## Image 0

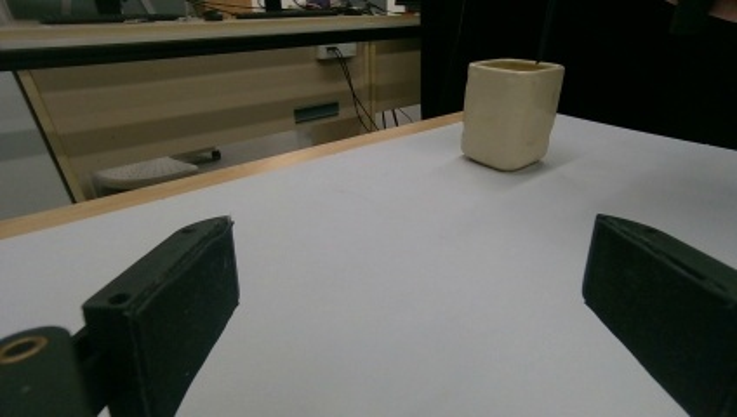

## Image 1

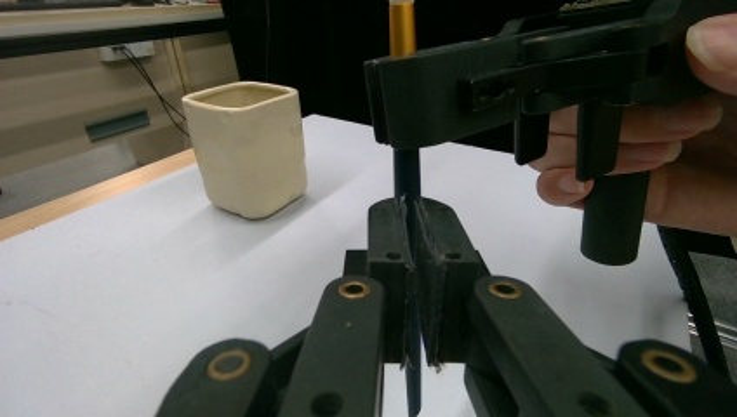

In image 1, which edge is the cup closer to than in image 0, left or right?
left

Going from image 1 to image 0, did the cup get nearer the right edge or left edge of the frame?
right edge

